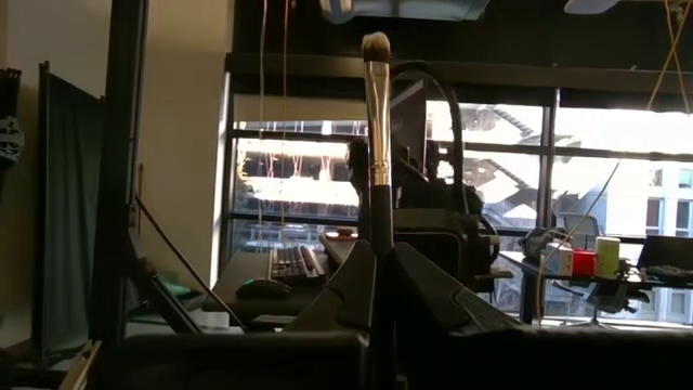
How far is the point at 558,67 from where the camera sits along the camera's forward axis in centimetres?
319.2

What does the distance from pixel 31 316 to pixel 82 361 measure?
2.431 m

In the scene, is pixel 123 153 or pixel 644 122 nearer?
pixel 123 153

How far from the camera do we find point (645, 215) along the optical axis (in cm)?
317.5

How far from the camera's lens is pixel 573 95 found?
323.9 centimetres

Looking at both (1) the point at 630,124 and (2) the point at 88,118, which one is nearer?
(2) the point at 88,118

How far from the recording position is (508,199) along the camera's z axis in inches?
129.13

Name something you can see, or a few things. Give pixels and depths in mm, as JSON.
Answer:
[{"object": "paintbrush", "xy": [376, 130], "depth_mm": 105}]

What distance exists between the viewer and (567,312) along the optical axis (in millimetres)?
3033

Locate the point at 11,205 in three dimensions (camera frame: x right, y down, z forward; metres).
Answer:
(-2.148, 0.068, 2.177)

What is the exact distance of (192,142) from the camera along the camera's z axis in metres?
3.279

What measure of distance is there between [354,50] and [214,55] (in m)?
1.318

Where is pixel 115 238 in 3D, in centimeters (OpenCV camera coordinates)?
(-32.3, 6.0, 47.0)

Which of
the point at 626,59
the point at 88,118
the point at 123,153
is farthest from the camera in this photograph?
the point at 626,59

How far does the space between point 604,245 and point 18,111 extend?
3559 mm

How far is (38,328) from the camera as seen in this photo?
213.6 centimetres

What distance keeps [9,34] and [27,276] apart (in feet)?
4.955

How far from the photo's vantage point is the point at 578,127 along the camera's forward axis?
323.9 cm
